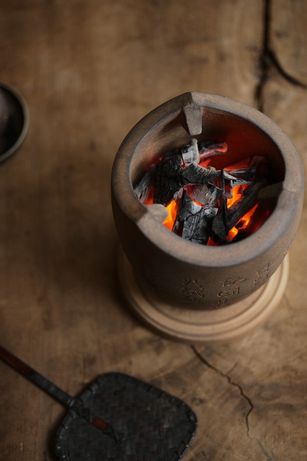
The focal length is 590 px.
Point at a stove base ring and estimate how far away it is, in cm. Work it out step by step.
Location: (202, 319)
Endpoints: (129, 305), (274, 309)
Apparent span = √((274 − 129)² + (309 − 305)²) = 145 px
Actual span ≈ 13.5 cm
Depth = focal length × actual span / apparent span = 590 × 13.5 / 145 = 54.9 cm
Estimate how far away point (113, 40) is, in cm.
68.5
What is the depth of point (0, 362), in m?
0.57
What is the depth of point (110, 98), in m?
0.66
